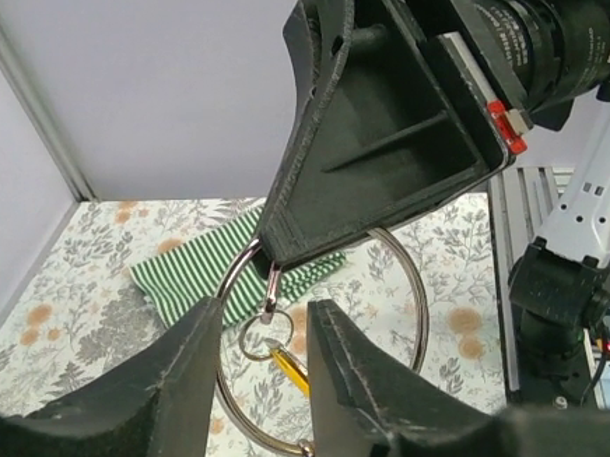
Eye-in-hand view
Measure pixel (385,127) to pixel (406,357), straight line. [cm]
50.0cm

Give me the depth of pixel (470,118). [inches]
7.4in

